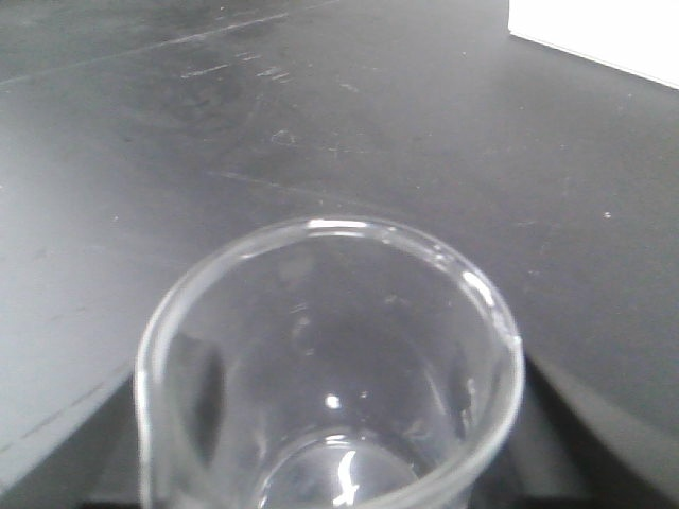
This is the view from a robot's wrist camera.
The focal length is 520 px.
Input: Assess if the spot at 82,191 is at a larger distance from the camera than the spot at 445,119. Reply YES or NO.
Output: NO
Input: Tell me the distance from the viewpoint to the spot at 444,403.
Output: approximately 4.4 inches
Input: If you measured straight from the spot at 445,119 to the spot at 574,262 with a ruler, what would you get?
Output: approximately 4.9 inches
Input: For this image, determine the depth of the spot at 51,493.
Output: approximately 2.6 inches
Input: How far does the camera sit from the spot at 574,262?
Output: approximately 8.0 inches
Input: What distance separates the spot at 538,209 from the camera?
Output: approximately 9.0 inches
Input: what depth is the spot at 189,224 at
Output: approximately 8.8 inches
